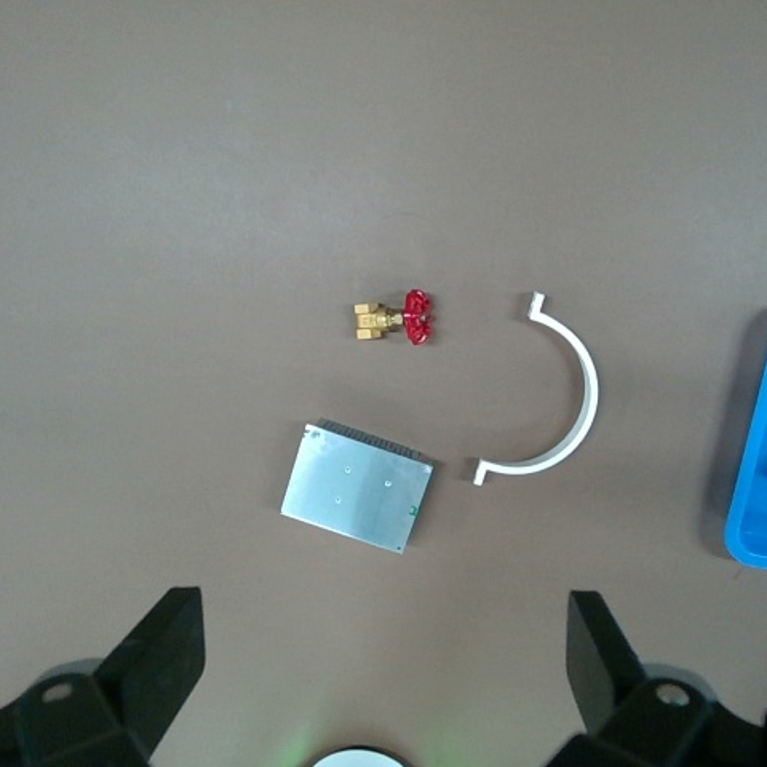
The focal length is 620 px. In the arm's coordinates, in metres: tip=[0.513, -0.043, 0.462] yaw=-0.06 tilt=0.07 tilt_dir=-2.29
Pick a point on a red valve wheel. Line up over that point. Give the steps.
Red valve wheel: at (416, 302)
Going straight down, the gripper lands at: (433, 385)
Offset right in the image ≈ -0.013 m
Offset up in the image ≈ 0.083 m
Image right, in the arm's axes = (cos(yaw), sin(yaw)) = (cos(-0.06), sin(-0.06)) = (0.998, -0.060)
Image up, in the arm's axes = (-sin(yaw), cos(yaw)) = (0.060, 0.998)
Move = offset right · image right + offset up · image up = -0.013 · (0.998, -0.060) + 0.083 · (0.060, 0.998) = (-0.008, 0.084) m
Goal = tip + move = (0.513, -0.043) + (-0.008, 0.084) = (0.505, 0.041) m
Length of the move = √((-0.008)² + 0.084²) = 0.084 m
Lined up already (within 0.02 m)? 0.084 ≥ 0.02, so no
